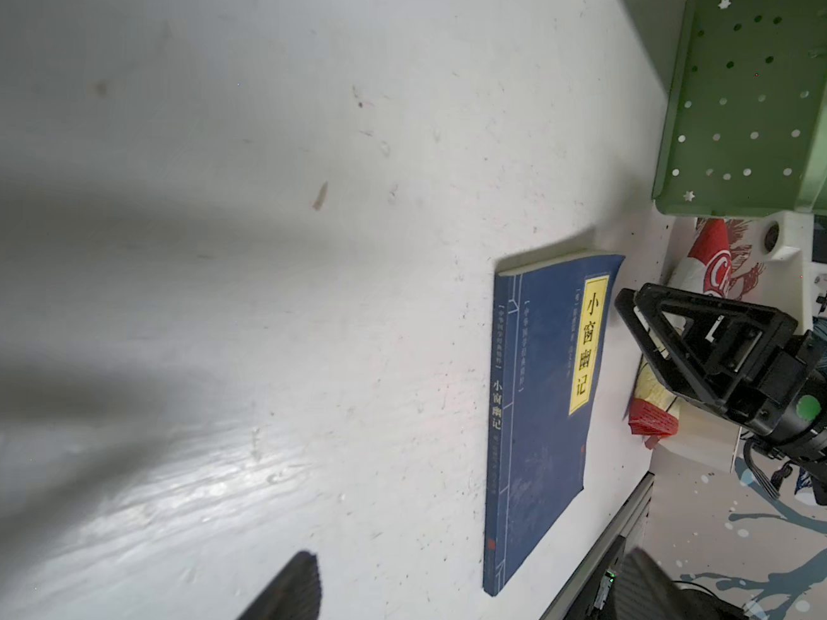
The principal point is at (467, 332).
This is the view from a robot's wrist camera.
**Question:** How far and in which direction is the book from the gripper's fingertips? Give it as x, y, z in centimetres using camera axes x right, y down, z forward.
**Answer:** 5.2, -6.8, 15.1

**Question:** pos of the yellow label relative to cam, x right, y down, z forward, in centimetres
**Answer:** 8.9, -2.7, 29.0

